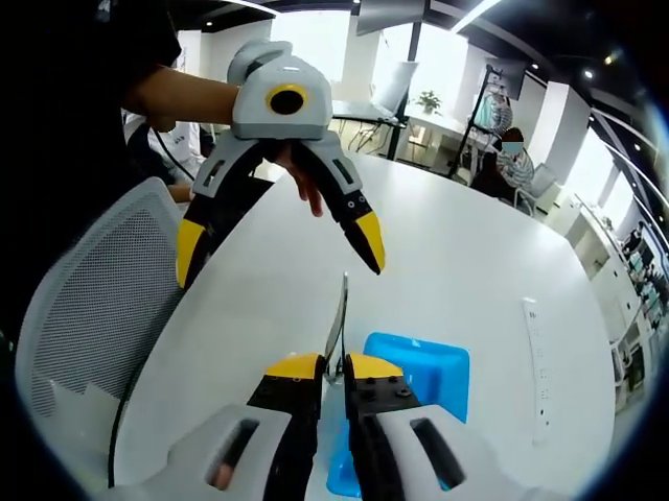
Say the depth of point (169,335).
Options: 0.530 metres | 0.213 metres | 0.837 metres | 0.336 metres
0.213 metres
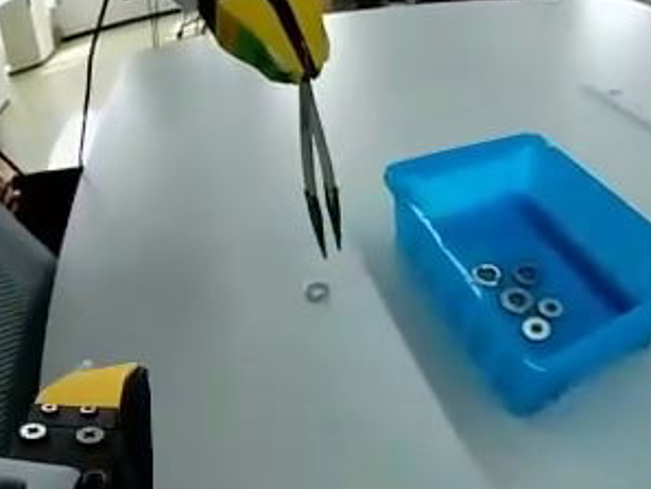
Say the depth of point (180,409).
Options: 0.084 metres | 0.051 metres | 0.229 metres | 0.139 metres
0.229 metres
